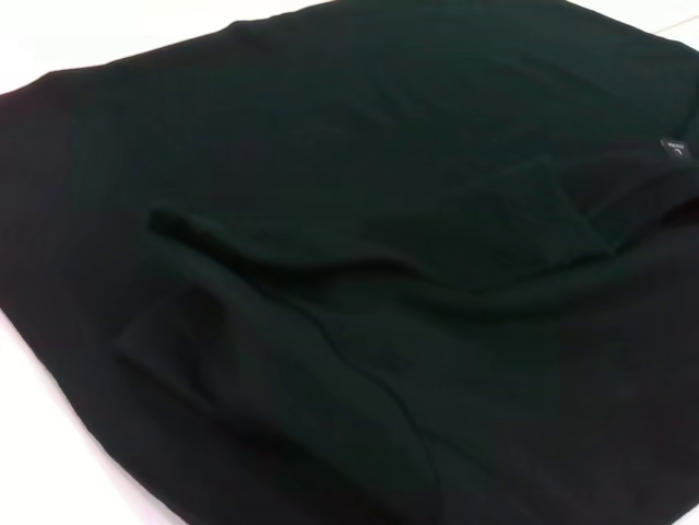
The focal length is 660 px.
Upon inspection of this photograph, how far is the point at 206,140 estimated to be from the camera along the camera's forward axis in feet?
1.284

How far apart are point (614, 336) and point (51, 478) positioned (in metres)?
0.227

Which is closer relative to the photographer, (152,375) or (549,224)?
(152,375)

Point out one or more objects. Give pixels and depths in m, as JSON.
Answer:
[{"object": "small tag", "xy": [673, 148], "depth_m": 0.410}, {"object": "black shirt", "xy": [360, 273], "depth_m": 0.306}]

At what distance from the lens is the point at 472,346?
0.278 meters

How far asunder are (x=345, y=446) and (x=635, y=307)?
15.4 centimetres

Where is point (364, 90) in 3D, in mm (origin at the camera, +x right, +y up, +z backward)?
(15, 118, -448)

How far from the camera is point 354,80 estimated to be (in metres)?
0.457

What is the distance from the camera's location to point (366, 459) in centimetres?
23.0

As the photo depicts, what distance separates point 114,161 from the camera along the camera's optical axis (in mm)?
368

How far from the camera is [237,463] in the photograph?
0.231 metres

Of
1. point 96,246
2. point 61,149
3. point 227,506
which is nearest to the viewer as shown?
point 227,506

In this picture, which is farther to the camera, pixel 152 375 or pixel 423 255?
pixel 423 255

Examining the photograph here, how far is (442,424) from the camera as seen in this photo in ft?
0.798

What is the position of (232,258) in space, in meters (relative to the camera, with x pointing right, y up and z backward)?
(-0.051, 0.004, -0.307)

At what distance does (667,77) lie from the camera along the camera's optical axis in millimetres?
487

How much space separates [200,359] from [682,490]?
182 millimetres

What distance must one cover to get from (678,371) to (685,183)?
0.145 meters
